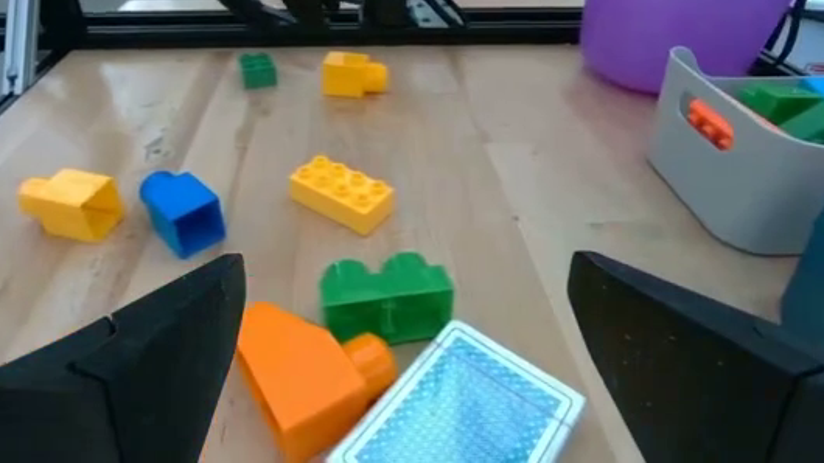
To get to the yellow brick at pixel (344, 194), what vertical direction in the photo does the green brick at pixel (389, 295) need to move in? up
The orange brick at pixel (305, 364) stays put; if you carried the white-blue printed cube at pixel (467, 398) there, would you move it right or left across the image? left
do the fingertips undershoot the yellow brick at pixel (344, 194) when the gripper goes 100 mm forward? Yes
Would the yellow brick at pixel (344, 194) have to move left to line up with the gripper? No
